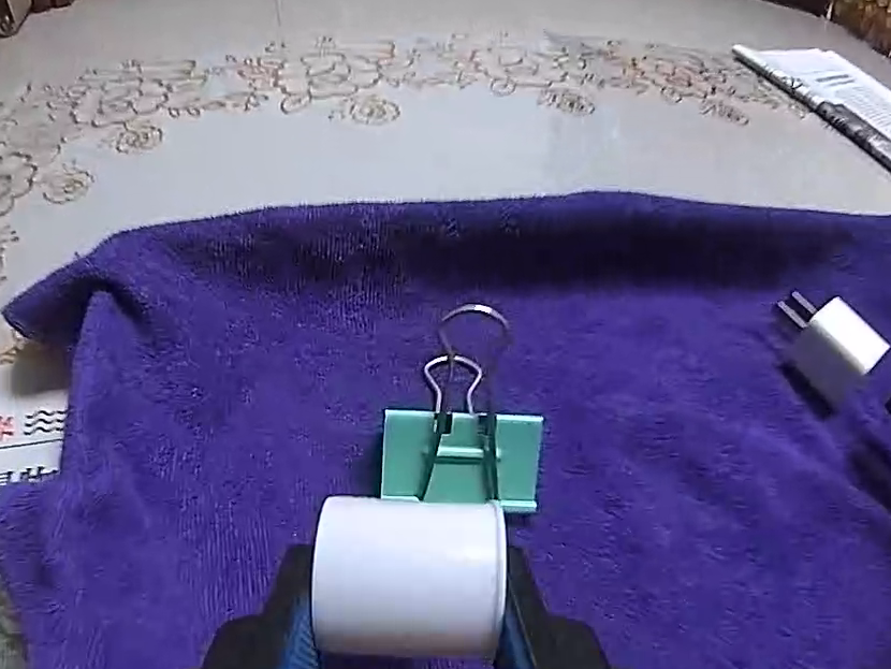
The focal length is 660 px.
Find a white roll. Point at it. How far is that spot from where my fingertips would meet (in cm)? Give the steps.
Where the fingertips would meet: at (402, 571), depth ≈ 13.1 cm
White roll: at (403, 575), depth ≈ 10.2 cm
Forward = object depth - fingertip depth = 10.2 - 13.1 = -2.9 cm
Right of the fingertips ≈ 0.0 cm
Down from the fingertips ≈ -0.7 cm
Total distance = √(forward² + right² + down²) = √((-2.9)² + 0.0² + (-0.7)²) = 3.0 cm
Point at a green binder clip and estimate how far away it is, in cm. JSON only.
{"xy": [451, 459], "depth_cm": 16.8}
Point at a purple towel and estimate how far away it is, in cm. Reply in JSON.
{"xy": [755, 551], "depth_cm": 17.0}
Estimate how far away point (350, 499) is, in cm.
11.3
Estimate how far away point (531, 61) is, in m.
0.35
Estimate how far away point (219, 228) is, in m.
0.19
